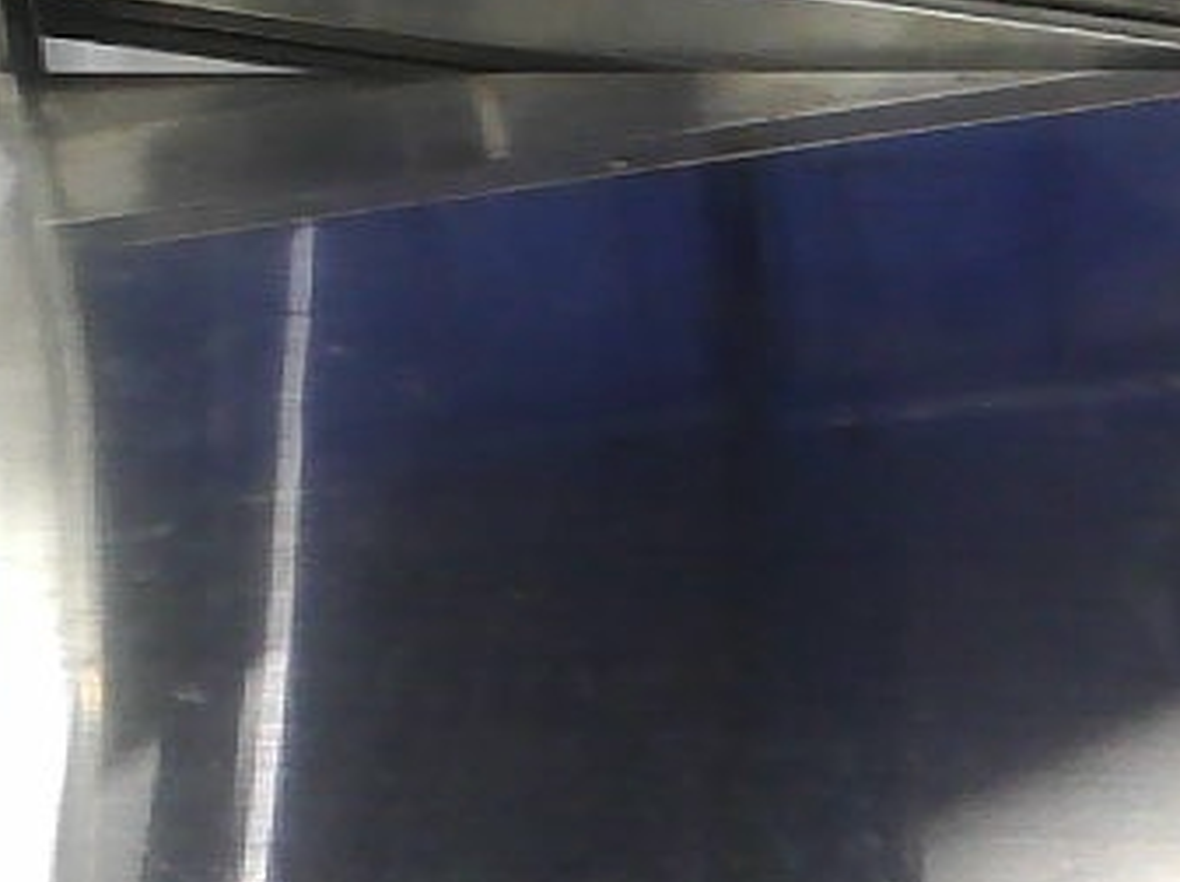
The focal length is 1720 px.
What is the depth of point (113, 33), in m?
0.77
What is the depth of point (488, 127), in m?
0.71
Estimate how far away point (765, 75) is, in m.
0.69
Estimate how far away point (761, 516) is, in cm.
36.9
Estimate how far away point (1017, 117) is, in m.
0.73
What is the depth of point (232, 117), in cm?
71.0
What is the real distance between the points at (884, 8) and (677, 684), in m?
0.46
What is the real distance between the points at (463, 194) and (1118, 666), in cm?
48.7
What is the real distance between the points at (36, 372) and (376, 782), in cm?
52.5
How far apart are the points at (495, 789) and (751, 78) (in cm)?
45.3
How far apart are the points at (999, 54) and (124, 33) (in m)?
0.38
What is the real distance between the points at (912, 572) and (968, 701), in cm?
4.6
